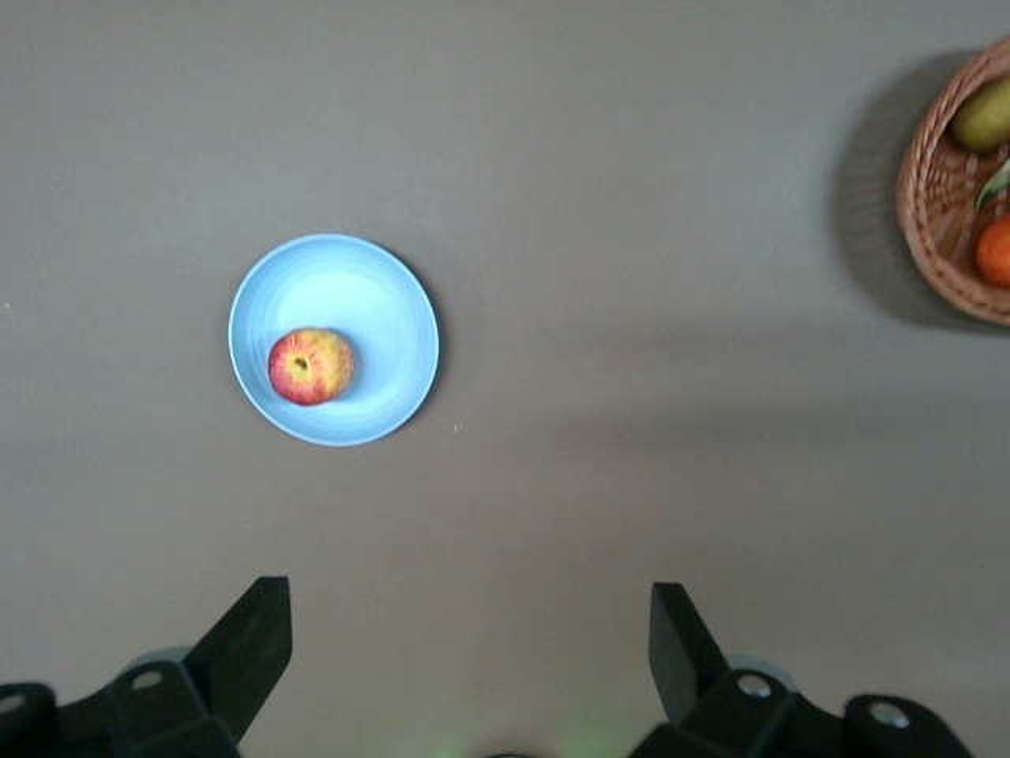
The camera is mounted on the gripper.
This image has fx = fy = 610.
[request] Estimate, in the real 3D scene, the distance from the basket at (941, 180) to the apple at (310, 363). I need it in cm. Answer in a sentence.
[reply] The estimated distance from the apple at (310, 363) to the basket at (941, 180) is 58.4 cm.
[request] Would a 9 cm slot accommodate the plate widthwise?
[reply] no
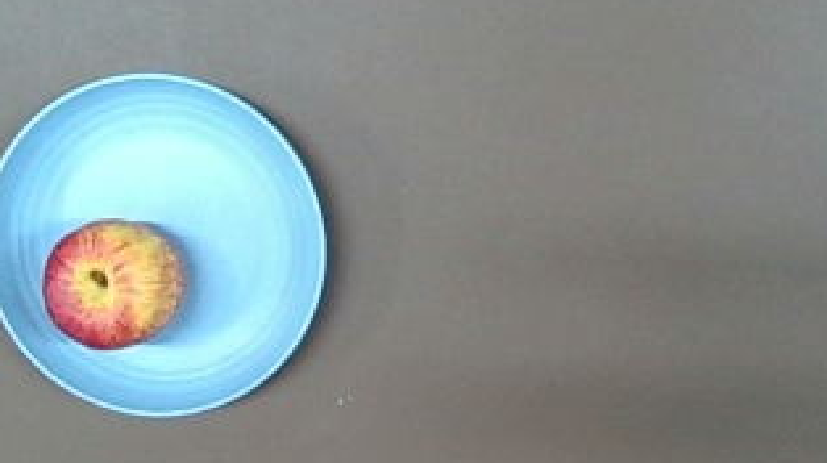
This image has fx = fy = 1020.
[request] Estimate, in the real 3D scene, the distance from the plate at (169, 153) to the apple at (111, 272). I need it in cm. Answer in a sentence.
[reply] The estimated distance from the apple at (111, 272) to the plate at (169, 153) is 8.7 cm.
